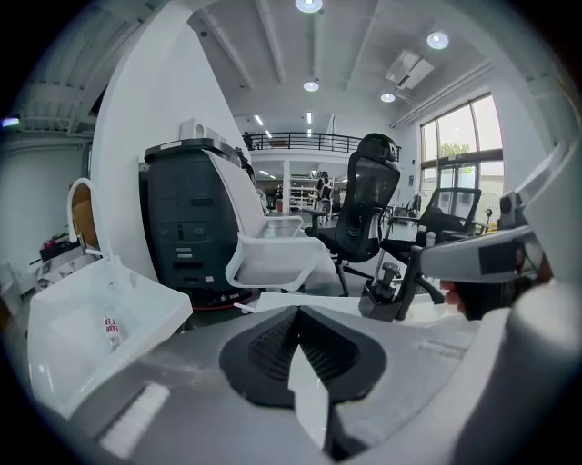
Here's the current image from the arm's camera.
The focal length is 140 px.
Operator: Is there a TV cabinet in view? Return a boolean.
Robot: false
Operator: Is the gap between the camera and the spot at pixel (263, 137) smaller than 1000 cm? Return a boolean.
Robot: true
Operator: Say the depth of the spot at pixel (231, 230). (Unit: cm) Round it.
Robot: 69 cm
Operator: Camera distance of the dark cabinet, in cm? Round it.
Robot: 63 cm
